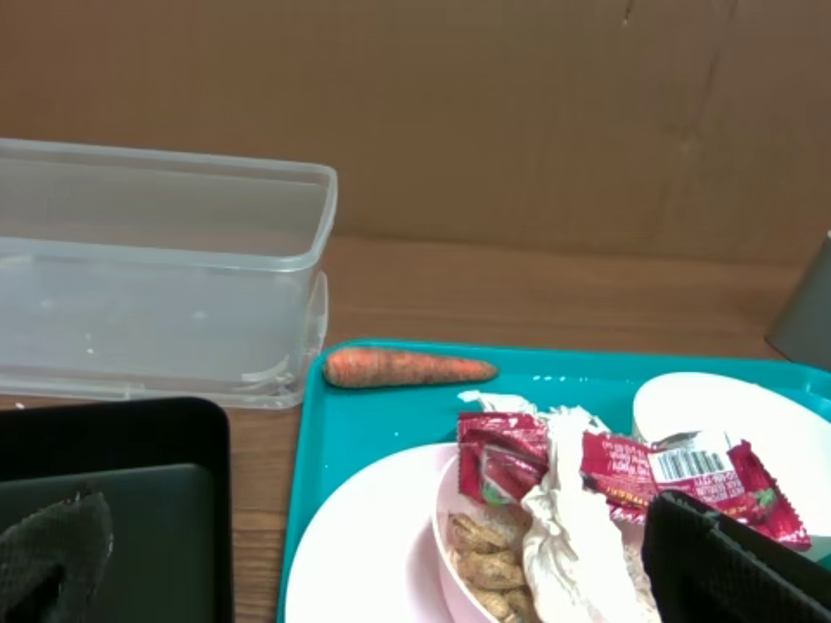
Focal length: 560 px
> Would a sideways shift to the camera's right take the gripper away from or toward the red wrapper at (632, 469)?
toward
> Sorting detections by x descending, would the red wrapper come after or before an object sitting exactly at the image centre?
before
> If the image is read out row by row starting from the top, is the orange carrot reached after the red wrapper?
no
